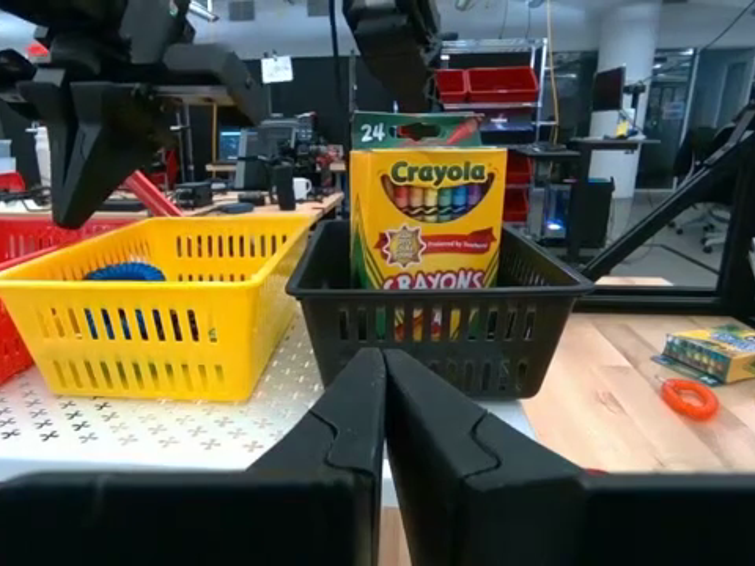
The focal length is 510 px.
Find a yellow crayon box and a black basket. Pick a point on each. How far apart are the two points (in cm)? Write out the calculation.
Yellow crayon box: at (430, 189), depth ≈ 24.0 cm
Black basket: at (493, 356), depth ≈ 20.0 cm
Difference across the image ≈ 7.5 cm
Depth difference = 24.0 − 20.0 = 4.0 cm
Total distance = √(difference across the image² + depth difference²) = √(7.5² + 4.0²) = 8.5 cm
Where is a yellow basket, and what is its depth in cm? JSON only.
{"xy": [173, 338], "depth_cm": 20.0}
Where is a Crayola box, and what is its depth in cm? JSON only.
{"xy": [736, 354], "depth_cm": 51.0}
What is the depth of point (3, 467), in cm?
18.5
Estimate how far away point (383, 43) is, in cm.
51.7
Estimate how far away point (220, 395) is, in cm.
21.4
